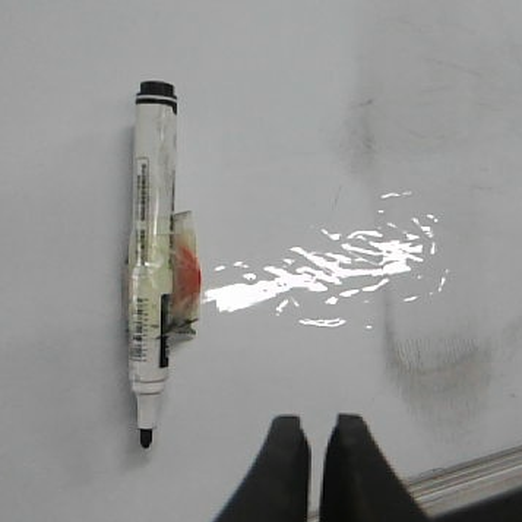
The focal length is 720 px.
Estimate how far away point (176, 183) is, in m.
0.293
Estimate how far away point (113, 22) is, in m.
0.287
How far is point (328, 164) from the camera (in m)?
0.306
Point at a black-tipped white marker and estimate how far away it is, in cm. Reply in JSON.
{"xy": [152, 278], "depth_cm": 26.9}
